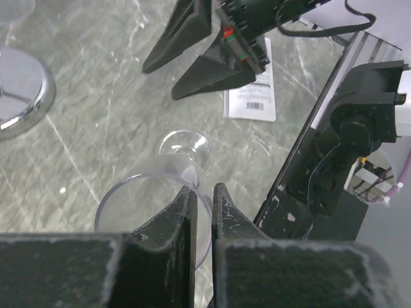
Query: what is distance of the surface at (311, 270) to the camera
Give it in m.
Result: The range from the camera to the surface at (311, 270) is 0.031 m.
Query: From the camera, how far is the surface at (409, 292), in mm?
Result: The surface at (409, 292) has a depth from the camera of 333 mm.
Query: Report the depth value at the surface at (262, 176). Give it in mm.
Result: The range from the camera to the surface at (262, 176) is 382 mm.
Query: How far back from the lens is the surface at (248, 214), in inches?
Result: From the lens, the surface at (248, 214) is about 14.1 in away.
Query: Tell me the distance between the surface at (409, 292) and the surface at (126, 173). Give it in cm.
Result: The 3D distance between the surface at (409, 292) and the surface at (126, 173) comes to 39.1 cm.
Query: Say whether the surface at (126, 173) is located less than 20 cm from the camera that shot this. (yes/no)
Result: no
